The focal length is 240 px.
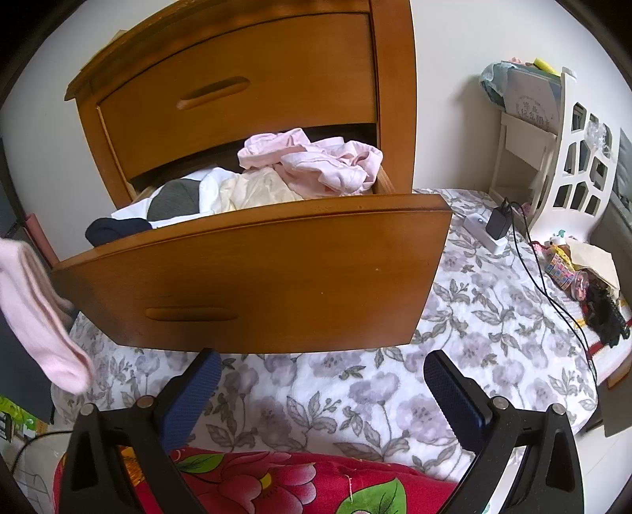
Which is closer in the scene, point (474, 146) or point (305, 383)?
point (305, 383)

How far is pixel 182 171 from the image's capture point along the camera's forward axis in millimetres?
359

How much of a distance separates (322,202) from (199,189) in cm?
17.1

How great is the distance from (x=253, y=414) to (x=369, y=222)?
304 mm

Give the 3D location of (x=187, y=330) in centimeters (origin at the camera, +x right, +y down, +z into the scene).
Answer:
(-12.5, 4.9, 20.0)

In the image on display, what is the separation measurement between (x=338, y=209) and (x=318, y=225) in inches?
0.51

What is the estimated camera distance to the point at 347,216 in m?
0.116

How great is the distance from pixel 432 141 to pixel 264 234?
666 mm

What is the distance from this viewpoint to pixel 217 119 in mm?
233

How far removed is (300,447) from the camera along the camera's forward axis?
0.258 meters

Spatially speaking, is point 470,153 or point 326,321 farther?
point 470,153

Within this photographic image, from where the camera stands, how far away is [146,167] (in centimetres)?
26.4

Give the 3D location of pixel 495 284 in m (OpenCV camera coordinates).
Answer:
(0.345, 0.013, 0.386)

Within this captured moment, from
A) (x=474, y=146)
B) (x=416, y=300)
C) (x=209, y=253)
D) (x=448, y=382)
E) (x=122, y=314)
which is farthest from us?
(x=474, y=146)

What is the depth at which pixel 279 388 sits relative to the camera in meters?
0.319

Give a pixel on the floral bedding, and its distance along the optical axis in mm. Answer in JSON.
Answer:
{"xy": [355, 395], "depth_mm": 301}

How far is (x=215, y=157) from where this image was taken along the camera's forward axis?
1.172ft

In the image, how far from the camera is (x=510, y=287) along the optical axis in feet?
1.236
